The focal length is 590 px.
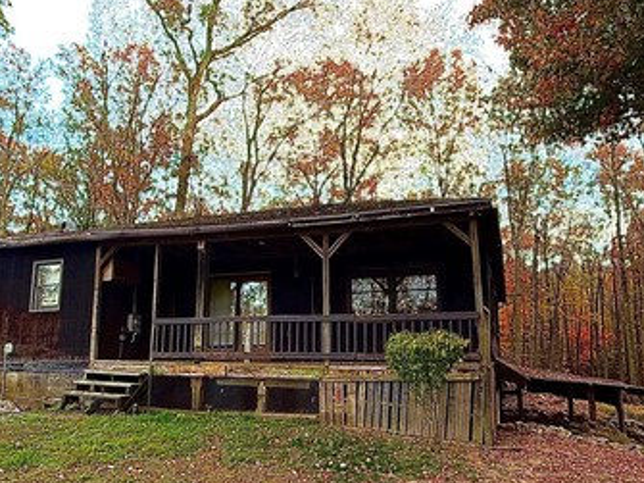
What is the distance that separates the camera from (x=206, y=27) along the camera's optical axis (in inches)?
939

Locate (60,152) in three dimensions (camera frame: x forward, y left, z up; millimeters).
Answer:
(26898, 11582, 3970)

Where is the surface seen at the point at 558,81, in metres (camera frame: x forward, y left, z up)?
(9.88, -4.08, 2.75)

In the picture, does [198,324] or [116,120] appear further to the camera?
[116,120]

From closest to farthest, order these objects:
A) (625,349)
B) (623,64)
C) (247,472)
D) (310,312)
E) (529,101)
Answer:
(247,472), (623,64), (529,101), (310,312), (625,349)

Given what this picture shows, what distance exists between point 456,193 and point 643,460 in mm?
17630

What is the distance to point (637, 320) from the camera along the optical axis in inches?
870

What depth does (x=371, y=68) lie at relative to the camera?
2538 cm

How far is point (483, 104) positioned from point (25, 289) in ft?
60.0

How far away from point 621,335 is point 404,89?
1417 centimetres

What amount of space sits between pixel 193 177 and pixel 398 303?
18.0m

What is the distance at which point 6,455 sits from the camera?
8.12 m

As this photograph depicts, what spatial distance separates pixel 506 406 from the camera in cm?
1753

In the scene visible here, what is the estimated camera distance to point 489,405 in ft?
30.2

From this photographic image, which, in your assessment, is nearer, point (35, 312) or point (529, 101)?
point (529, 101)

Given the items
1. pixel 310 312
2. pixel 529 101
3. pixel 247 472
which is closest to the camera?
pixel 247 472

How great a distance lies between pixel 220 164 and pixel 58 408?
58.9 ft

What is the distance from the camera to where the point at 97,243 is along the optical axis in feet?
45.9

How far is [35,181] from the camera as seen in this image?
27.3m

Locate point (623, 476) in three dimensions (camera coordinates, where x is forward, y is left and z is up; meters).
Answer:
(7.91, -4.10, -3.18)

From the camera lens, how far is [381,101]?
25.6m

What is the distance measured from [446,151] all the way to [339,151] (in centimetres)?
485

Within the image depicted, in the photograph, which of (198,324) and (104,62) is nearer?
(198,324)
